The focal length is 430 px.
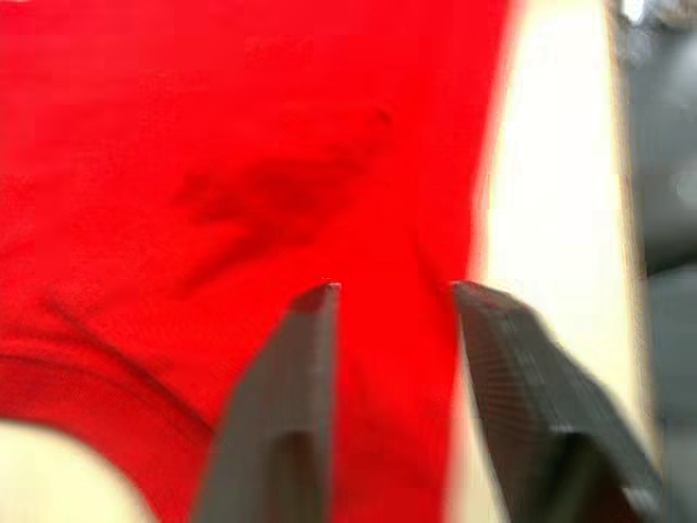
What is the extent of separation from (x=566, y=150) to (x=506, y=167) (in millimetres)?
34

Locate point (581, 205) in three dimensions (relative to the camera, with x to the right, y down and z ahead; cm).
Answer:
(10.2, -2.4, 18.8)

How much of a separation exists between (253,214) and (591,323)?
0.135 metres

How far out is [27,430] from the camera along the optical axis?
12.8 centimetres

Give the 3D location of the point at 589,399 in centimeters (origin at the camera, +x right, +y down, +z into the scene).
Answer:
(3.4, 2.0, 6.1)

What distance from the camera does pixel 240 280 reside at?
0.148 m

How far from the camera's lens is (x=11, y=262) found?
15.9 cm

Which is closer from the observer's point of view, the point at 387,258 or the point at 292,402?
the point at 292,402

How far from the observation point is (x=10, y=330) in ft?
0.454

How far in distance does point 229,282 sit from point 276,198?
3.9 centimetres

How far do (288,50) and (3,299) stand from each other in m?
0.167

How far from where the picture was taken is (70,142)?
0.613ft

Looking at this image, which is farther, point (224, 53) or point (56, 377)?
point (224, 53)

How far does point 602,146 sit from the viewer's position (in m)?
0.204

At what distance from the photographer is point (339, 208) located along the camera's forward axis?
173 millimetres

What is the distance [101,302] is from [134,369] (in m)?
0.027

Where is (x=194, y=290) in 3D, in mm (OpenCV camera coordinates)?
(-54, 10, 150)

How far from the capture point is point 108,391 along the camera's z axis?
0.131 m

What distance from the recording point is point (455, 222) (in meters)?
0.175

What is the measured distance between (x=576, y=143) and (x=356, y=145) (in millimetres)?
109

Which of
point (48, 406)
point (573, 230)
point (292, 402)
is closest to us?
point (292, 402)

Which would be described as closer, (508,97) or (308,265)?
(308,265)

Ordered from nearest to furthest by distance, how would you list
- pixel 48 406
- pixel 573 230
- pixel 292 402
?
pixel 292 402, pixel 48 406, pixel 573 230
